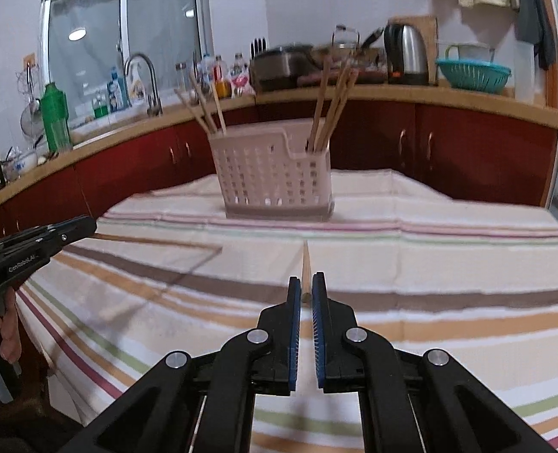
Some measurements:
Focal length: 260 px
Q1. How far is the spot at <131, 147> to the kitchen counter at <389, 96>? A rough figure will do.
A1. 84cm

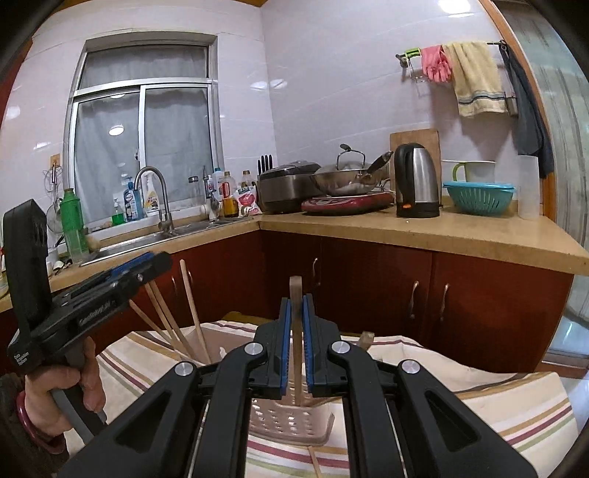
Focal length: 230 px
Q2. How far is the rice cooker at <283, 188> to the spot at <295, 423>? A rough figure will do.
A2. 95cm

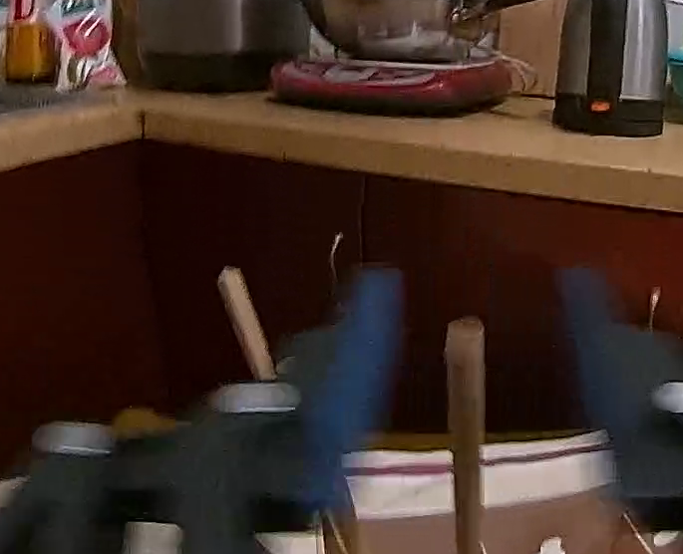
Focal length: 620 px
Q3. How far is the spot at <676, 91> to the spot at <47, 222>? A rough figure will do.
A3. 90cm

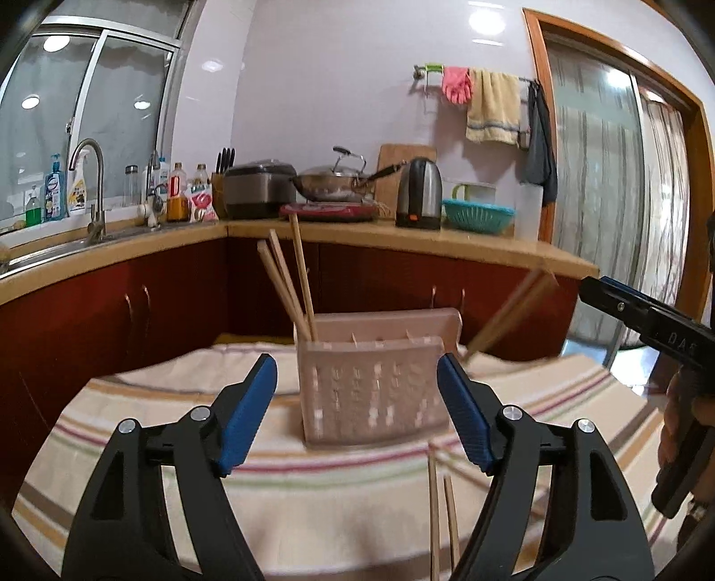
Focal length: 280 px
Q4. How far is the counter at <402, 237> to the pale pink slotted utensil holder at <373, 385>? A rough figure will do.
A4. 48cm

